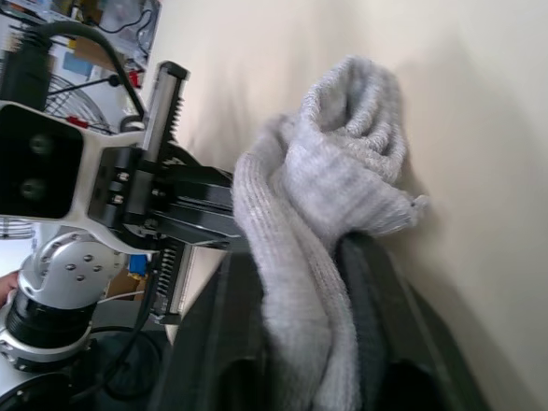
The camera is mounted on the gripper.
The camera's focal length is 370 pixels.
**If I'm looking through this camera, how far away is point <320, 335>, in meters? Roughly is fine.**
0.06

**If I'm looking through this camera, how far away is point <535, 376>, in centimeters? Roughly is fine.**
7

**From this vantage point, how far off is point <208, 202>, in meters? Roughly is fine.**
0.14

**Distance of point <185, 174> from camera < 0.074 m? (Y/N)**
N

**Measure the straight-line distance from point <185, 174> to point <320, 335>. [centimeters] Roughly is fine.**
10

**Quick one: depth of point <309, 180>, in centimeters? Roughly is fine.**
9

